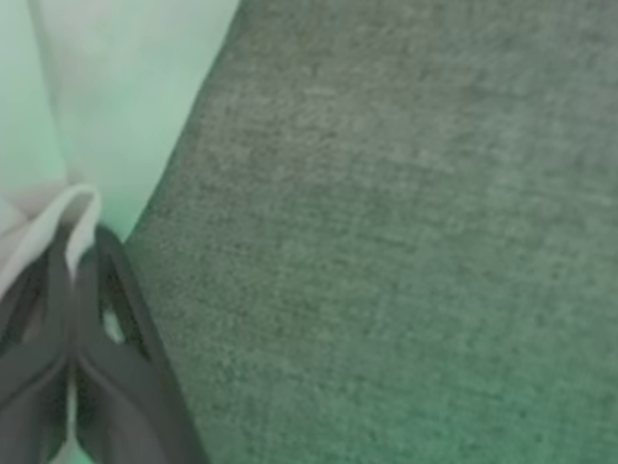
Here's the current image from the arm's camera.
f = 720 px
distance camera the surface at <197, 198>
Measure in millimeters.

87

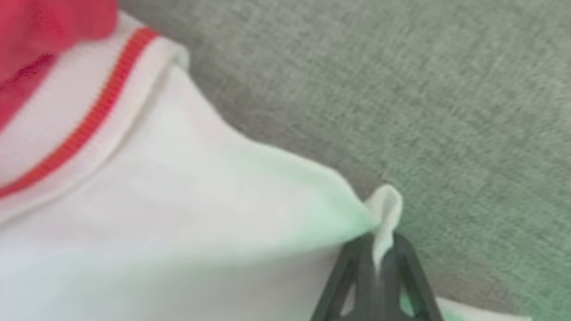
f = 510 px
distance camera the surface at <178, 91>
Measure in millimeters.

91

